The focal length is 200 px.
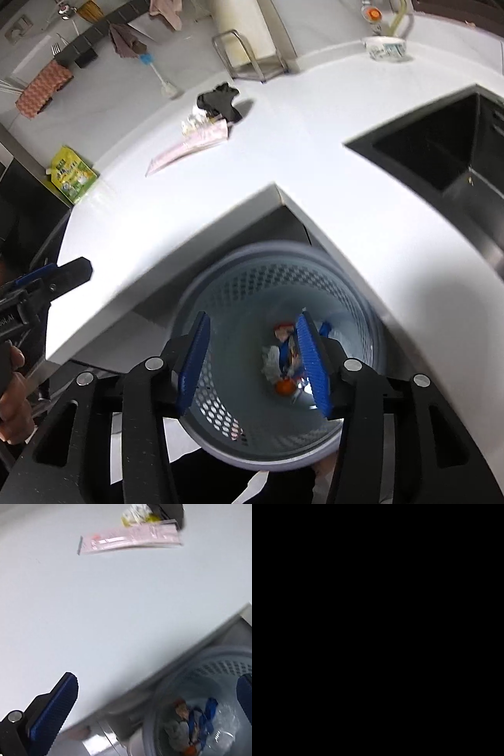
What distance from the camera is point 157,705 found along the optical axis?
0.264m

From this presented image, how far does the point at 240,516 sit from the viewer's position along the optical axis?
0.405m

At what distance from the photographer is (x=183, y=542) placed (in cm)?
34.1

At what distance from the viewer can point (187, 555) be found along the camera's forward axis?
12.58 inches

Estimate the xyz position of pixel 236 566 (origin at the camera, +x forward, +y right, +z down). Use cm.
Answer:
(30.1, 18.9, -11.0)

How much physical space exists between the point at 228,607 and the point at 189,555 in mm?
121

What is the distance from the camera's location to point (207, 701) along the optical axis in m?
0.482

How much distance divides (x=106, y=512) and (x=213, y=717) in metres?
0.574

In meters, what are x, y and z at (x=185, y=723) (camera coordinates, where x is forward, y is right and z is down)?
(0.429, 0.132, 0.225)

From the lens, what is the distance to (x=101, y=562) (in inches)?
12.76

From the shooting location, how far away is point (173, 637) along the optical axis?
24.0 centimetres

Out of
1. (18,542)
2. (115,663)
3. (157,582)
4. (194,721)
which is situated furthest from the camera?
(194,721)

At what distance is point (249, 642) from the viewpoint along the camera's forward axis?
1.039 feet

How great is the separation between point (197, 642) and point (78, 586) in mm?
189

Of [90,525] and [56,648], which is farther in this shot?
[90,525]

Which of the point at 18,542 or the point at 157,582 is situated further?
the point at 18,542

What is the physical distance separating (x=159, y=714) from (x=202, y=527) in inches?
14.87

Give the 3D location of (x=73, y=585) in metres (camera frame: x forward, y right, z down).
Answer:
(0.300, -0.082, -0.067)

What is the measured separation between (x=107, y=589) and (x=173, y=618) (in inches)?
4.12

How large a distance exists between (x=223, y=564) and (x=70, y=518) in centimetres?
36.5

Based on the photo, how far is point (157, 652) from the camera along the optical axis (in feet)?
0.759

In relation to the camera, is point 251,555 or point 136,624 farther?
point 251,555

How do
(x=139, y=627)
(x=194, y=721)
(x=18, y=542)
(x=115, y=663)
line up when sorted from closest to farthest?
(x=115, y=663) → (x=139, y=627) → (x=18, y=542) → (x=194, y=721)
